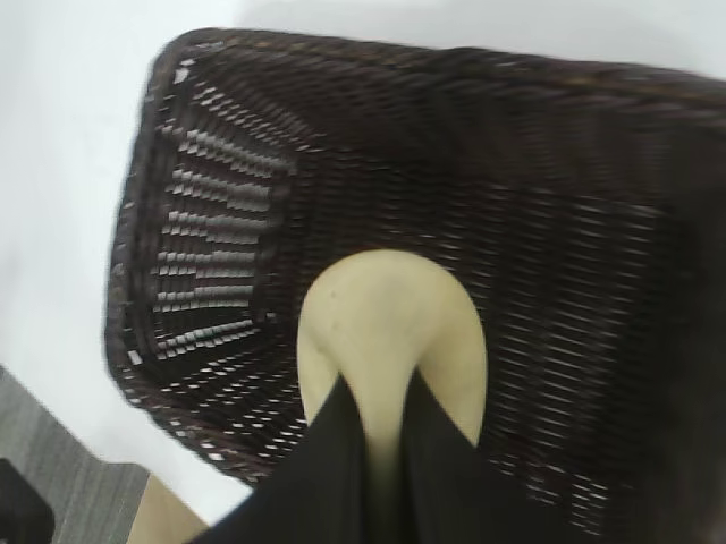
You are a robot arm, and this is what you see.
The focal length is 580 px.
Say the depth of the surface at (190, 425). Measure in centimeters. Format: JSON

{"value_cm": 28.0}

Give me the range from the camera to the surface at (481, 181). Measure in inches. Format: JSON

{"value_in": 12.3}

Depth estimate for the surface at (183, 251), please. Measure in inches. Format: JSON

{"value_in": 13.1}

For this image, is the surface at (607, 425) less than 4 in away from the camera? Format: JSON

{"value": false}

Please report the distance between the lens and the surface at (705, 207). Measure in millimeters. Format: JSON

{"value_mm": 231}

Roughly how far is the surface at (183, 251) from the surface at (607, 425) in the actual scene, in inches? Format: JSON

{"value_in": 9.4}

